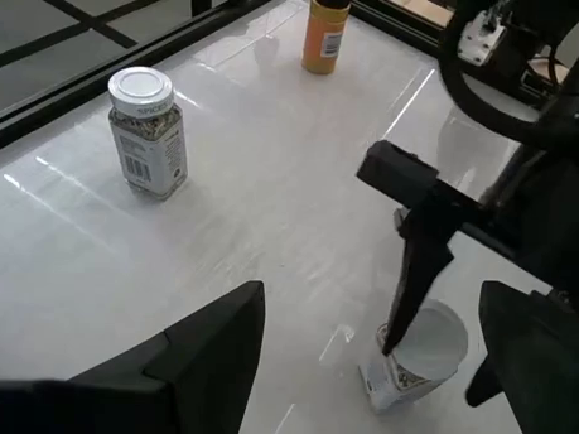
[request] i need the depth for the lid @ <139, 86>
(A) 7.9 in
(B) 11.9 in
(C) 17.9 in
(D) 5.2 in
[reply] B
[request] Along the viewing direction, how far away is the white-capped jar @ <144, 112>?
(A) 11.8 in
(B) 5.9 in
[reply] A
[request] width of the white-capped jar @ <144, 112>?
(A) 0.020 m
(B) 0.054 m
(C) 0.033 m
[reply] B
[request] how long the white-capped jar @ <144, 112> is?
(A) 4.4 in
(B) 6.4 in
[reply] A
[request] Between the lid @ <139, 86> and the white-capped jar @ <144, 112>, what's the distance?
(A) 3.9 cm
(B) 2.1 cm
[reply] B
